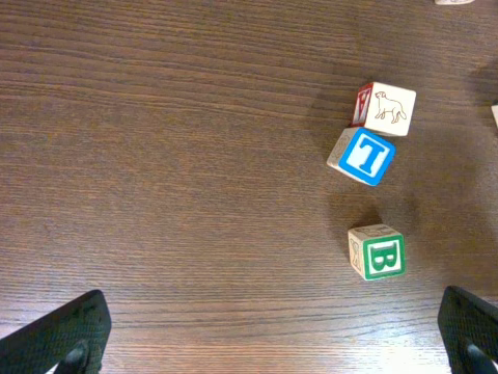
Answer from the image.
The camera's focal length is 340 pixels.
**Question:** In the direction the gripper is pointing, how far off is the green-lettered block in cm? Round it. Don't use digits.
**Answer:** Twelve centimetres.

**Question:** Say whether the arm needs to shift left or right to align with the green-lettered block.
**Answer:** Right.

